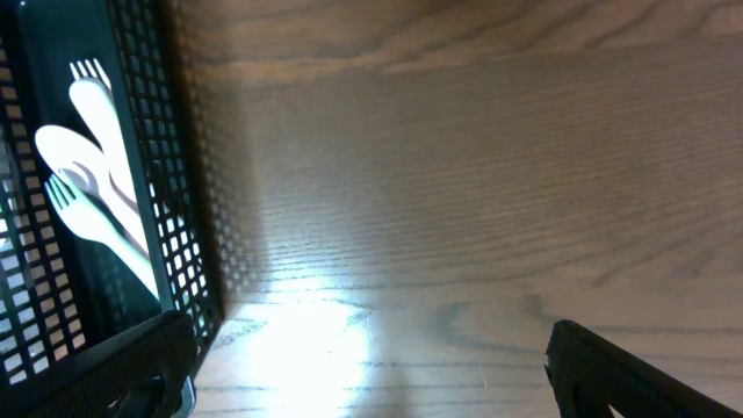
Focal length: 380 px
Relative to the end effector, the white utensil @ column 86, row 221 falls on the left.
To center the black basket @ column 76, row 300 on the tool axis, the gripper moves 22 cm to the left and 11 cm down.
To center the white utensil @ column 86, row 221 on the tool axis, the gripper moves 20 cm to the left and 5 cm down.
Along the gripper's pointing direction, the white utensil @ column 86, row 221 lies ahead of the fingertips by 16 cm.
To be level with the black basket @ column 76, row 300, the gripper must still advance 16 cm.
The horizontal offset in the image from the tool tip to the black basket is 22 cm to the left.
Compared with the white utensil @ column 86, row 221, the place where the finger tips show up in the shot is lower.
